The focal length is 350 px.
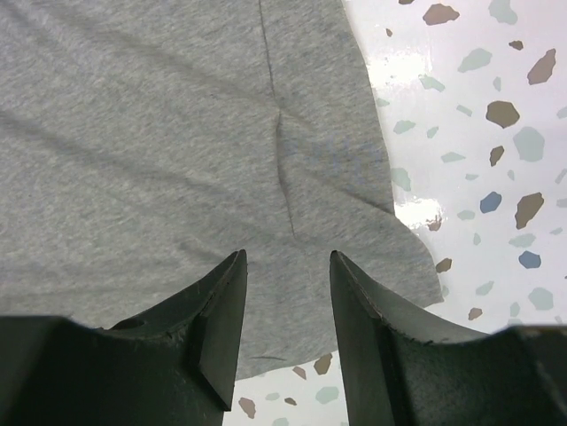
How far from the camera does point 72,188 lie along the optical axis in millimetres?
251

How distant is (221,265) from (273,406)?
0.21 m

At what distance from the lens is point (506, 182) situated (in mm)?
231

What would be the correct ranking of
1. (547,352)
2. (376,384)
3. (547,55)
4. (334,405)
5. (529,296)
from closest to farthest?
1. (547,352)
2. (376,384)
3. (547,55)
4. (529,296)
5. (334,405)

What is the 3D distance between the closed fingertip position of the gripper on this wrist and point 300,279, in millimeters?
108

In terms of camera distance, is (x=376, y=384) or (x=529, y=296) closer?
(x=376, y=384)

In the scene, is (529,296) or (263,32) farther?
(529,296)

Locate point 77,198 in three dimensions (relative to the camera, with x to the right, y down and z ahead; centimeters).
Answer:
(-15.6, -1.5, 25.2)

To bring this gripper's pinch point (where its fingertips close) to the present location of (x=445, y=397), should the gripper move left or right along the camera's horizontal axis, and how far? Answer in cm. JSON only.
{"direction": "right", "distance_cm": 2.3}

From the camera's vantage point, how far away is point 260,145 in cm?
23.6

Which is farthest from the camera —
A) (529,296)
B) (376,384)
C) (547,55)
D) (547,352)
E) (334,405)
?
(334,405)

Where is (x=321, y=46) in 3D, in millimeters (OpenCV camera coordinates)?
(19, -109, 220)

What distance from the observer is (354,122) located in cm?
22.9

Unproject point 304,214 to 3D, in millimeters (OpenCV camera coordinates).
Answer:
(10, -3, 244)

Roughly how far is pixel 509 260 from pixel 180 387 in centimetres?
24.9

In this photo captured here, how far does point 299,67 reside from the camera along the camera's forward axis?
0.733 ft

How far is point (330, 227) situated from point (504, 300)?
13.7 centimetres

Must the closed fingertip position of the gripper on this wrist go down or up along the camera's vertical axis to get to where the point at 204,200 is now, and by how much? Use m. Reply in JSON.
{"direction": "up", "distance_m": 0.031}

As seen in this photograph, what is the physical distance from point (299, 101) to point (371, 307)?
17.2 cm

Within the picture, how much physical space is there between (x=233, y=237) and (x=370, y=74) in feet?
0.47

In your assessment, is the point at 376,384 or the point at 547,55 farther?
the point at 547,55

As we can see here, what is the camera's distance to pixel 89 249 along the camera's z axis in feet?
0.85

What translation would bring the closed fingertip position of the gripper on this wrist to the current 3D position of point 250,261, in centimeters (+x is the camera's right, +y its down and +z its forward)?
(-2.8, 1.3, 10.4)

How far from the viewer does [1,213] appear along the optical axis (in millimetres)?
260

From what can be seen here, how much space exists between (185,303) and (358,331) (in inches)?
1.79

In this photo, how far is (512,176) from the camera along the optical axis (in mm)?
229

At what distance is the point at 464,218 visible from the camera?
0.780 ft
